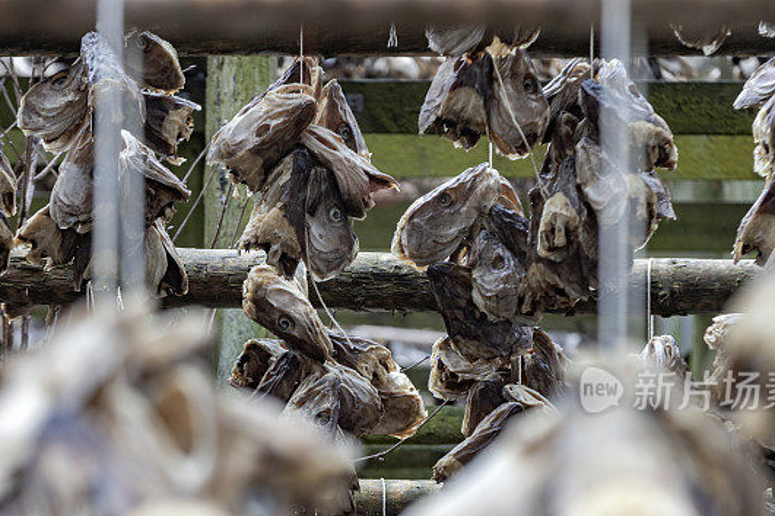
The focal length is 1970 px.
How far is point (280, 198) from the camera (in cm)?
322.1
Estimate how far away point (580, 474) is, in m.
1.848
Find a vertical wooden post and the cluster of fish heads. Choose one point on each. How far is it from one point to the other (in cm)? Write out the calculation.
Vertical wooden post: at (219, 110), depth ≈ 409.5 cm
Cluster of fish heads: at (559, 209), depth ≈ 313.1 cm
Difference across the image ≈ 66.0 cm
Depth difference = 409.5 − 313.1 = 96.4 cm
Distance = √(difference across the image² + depth difference²) = √(66.0² + 96.4²) = 116.8 cm
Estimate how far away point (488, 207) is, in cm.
335.4
